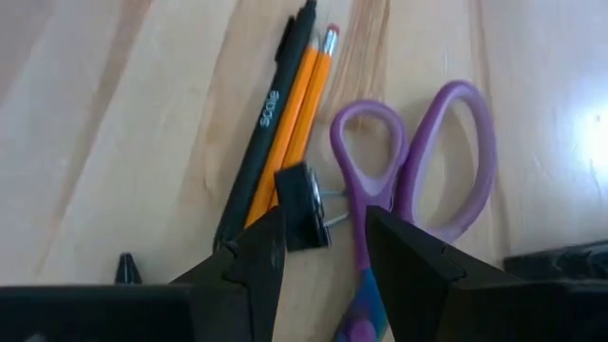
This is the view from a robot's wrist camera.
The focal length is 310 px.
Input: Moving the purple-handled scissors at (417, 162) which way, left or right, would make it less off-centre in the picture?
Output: left
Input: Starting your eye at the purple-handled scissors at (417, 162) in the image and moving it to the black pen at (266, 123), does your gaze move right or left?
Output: left
